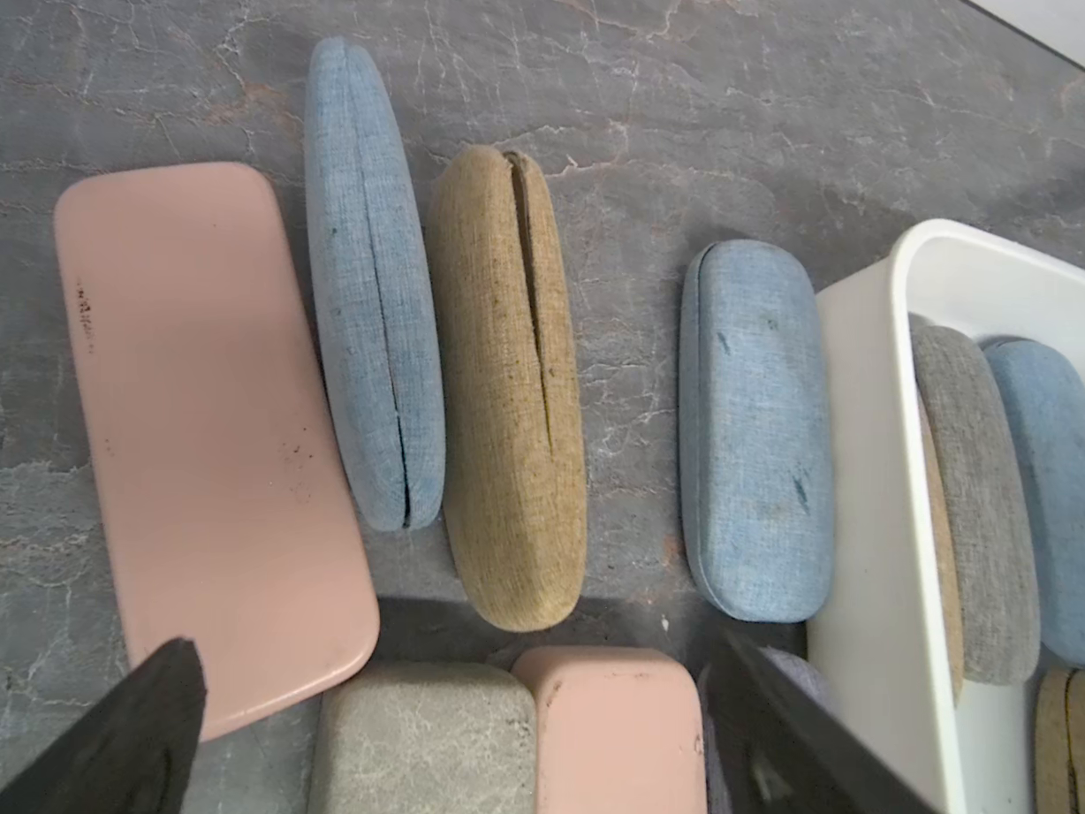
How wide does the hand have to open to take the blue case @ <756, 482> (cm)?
Approximately 6.4 cm

